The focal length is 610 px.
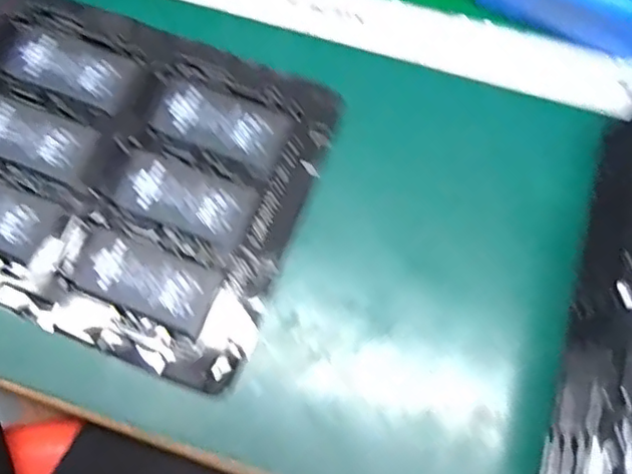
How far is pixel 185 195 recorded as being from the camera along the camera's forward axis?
15.52 inches

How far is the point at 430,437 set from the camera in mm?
383

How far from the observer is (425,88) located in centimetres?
42.5

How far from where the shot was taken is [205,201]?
0.392 meters

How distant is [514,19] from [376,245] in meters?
0.195

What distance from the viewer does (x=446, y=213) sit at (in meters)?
0.421

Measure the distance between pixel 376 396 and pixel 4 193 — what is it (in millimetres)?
275

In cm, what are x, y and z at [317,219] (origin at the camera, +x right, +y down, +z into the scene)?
(0.0, -1.1, 40.3)

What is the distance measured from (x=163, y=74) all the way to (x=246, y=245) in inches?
5.35

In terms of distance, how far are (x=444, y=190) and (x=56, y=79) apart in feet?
0.917

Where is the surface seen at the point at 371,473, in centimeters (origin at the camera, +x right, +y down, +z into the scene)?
(3.2, 14.2, 38.2)

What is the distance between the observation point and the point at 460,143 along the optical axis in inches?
16.62

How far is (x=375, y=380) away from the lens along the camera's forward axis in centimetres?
39.0

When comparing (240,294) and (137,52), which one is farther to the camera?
(137,52)

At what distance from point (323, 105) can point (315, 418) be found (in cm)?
20.4

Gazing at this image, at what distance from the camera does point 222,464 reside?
37.5 cm

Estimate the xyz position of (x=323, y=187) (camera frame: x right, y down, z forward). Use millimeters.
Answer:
(4, -33, 407)

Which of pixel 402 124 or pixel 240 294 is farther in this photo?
pixel 402 124

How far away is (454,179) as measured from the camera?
1.381 feet

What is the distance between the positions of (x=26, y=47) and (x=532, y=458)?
0.424m
